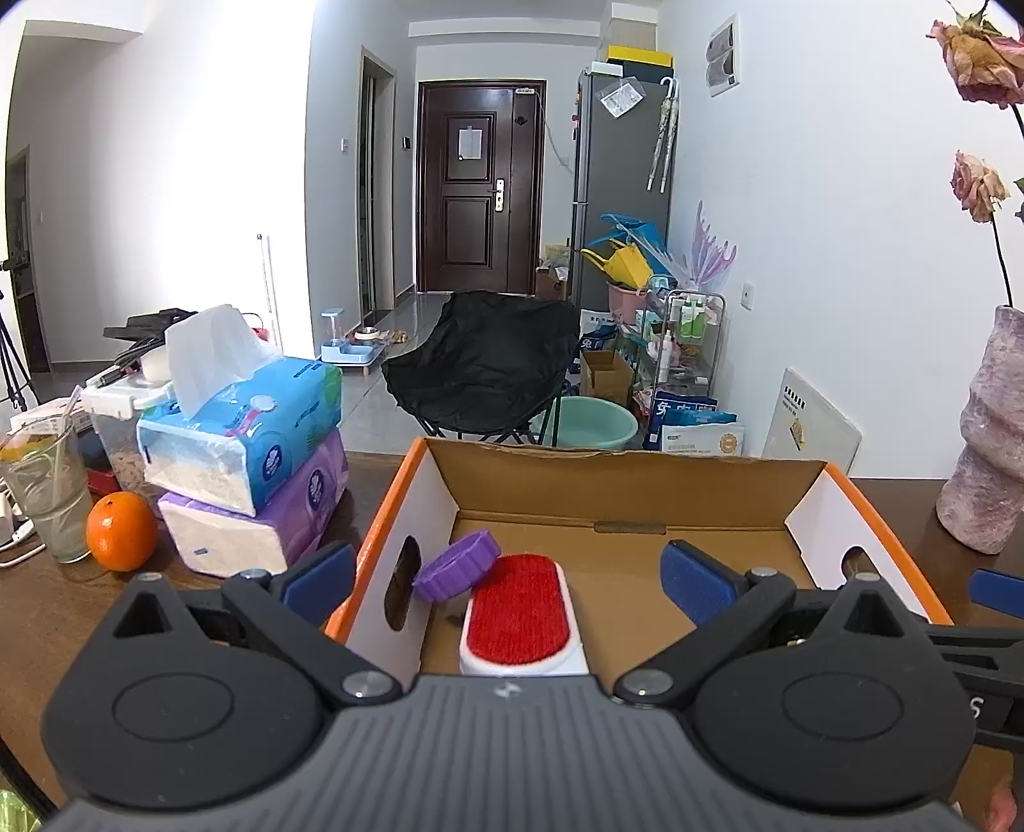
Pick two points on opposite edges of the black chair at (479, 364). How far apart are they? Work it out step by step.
True span ≈ 52.9 cm
Opposite edges: (396, 356), (565, 374)
Span in the image = √((565 − 396)² + (374 − 356)²) = 170 px
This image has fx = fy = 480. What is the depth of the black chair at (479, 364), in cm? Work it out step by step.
Distance = focal length × true span ÷ span in the image = 480 × 52.9 ÷ 170 = 149.4 cm
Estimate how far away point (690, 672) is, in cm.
6.2
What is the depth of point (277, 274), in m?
2.304
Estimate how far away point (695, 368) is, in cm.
182.7
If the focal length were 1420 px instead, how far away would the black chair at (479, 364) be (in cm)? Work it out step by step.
Distance = focal length × true span ÷ span in the image = 1420 × 52.9 ÷ 170 = 441.9 cm
